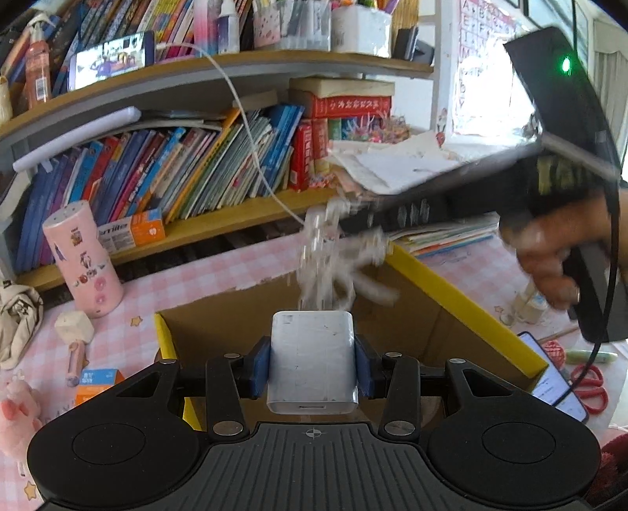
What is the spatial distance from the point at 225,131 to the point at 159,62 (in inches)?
7.11

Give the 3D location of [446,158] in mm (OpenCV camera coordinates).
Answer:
(303, -260, 595)

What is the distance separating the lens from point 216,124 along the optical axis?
0.463 metres

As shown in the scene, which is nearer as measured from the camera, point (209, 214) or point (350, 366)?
point (350, 366)

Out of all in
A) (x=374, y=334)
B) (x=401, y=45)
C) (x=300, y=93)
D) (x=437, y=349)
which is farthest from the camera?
(x=300, y=93)

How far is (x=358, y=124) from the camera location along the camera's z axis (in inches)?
23.44

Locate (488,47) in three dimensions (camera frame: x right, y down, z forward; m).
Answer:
(0.756, -0.983, 0.830)

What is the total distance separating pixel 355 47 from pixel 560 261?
478 mm

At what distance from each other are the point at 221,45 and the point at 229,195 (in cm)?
29.0

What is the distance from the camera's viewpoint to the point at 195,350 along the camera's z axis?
257 mm

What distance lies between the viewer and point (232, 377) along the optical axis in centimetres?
8.5

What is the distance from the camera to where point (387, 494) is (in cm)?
4.1

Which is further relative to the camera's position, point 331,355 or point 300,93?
point 300,93

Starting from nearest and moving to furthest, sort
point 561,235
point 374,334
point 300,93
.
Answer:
point 561,235
point 374,334
point 300,93

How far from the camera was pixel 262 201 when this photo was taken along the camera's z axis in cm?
57.9

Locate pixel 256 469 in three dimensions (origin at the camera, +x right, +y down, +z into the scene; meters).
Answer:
(-0.012, 0.039, 0.048)

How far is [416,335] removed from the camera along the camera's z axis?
30.2 centimetres

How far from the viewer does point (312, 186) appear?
2.072 feet

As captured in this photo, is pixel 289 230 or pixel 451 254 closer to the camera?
pixel 451 254

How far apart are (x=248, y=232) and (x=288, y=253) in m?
0.157

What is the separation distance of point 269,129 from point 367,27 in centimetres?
27.4

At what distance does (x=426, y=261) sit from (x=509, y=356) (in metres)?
0.300

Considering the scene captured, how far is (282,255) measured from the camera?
1.643 feet
